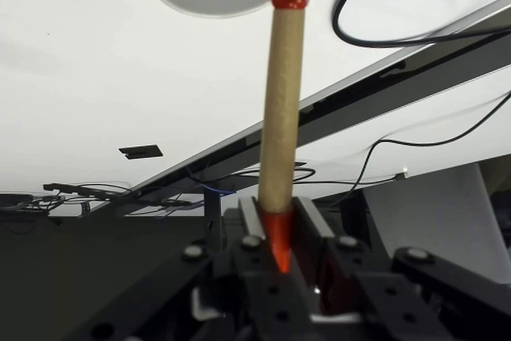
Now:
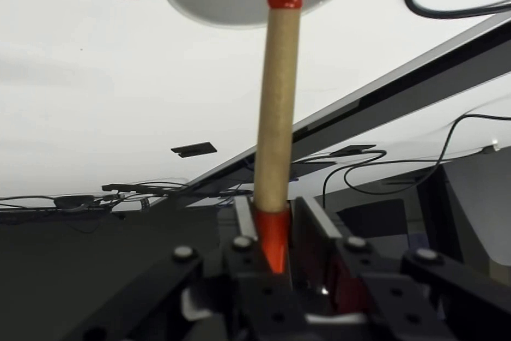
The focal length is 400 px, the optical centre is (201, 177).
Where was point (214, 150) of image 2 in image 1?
[160, 154]
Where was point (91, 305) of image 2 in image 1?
[19, 312]
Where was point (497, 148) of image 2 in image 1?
[406, 175]
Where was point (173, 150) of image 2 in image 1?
[121, 150]
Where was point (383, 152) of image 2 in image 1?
[312, 171]
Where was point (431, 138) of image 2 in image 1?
[351, 160]
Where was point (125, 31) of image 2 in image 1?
[91, 22]
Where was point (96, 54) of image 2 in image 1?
[60, 41]
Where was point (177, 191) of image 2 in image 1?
[120, 196]
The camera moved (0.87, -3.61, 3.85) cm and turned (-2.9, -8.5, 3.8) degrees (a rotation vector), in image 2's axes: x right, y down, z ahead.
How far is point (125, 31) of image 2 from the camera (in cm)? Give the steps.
In image 1: (91, 22)
Lens distortion: small
With the camera's turn undone = (91, 22) rotated by (2.9, 8.5, -3.8) degrees = (141, 9)
Disparity in y = 9 - 31 = -22 px
Pixels from centre = 9 - 177 = -168 px
Depth = (focal length · move down - pixels from centre · move ahead) / disparity = (400 · (-3.61) - (-168) · 3.85) / (-22) = (-1444 - (-646.8)) / (-22) = -797.2 / (-22) = 36.2 cm
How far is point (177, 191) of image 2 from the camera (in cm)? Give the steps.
In image 1: (120, 196)
Lens distortion: small
With the camera's turn undone = (120, 196) rotated by (2.9, 8.5, -3.8) degrees = (181, 179)
Disparity in y = 179 - 191 = -12 px
Pixels from centre = 179 - 177 = 2 px
Depth = (focal length · move down - pixels from centre · move ahead) / disparity = (400 · (-3.61) - 2 · 3.85) / (-12) = (-1444 - 7.7) / (-12) = -1451.7 / (-12) = 121.0 cm
